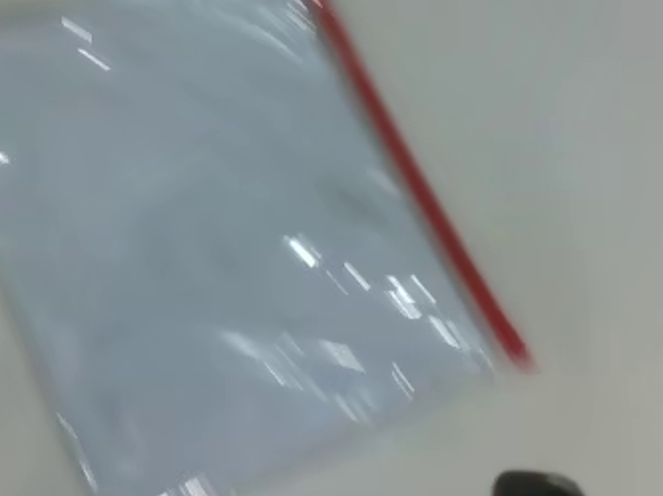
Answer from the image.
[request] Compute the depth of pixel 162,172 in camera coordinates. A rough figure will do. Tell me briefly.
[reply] Maybe 26 inches.
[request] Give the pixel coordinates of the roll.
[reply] I can't see the roll here.
